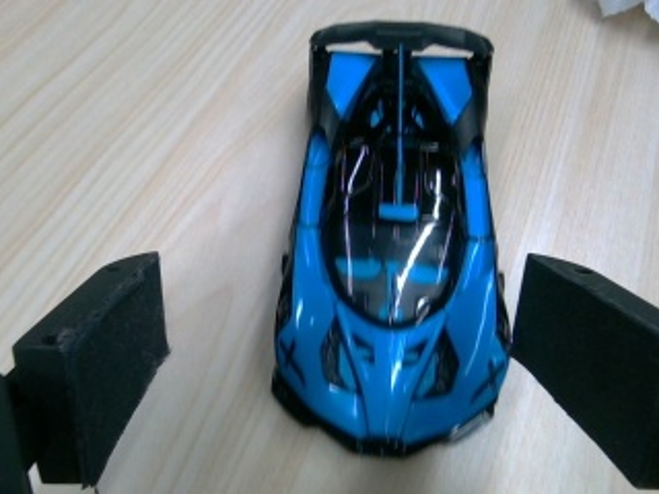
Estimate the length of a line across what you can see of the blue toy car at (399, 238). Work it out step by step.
Actual size ≈ 6.4 cm
Endpoints: (291, 234), (495, 242)
Apparent size = √((495 - 291)² + (242 - 234)²) = 204 px
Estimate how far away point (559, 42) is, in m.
0.21
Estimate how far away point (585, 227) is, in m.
0.16
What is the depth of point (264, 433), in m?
0.14
